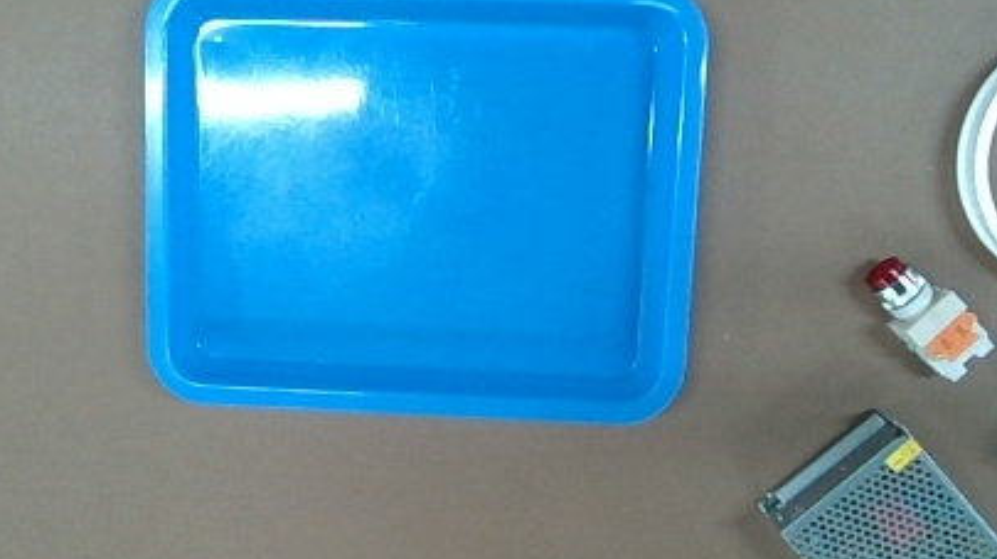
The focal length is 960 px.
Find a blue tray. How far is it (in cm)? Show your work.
Position in the image: (427, 190)
Opposite edges: (147, 188), (698, 203)
Size in pixels = √((698 - 147)² + (203 - 188)²) = 551 px
Physical size ≈ 33.5 cm
Depth = focal length × physical size / size in pixels = 960 × 33.5 / 551 = 58.4 cm
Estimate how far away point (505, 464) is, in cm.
62.8
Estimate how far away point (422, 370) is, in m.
0.61
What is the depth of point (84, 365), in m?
0.63
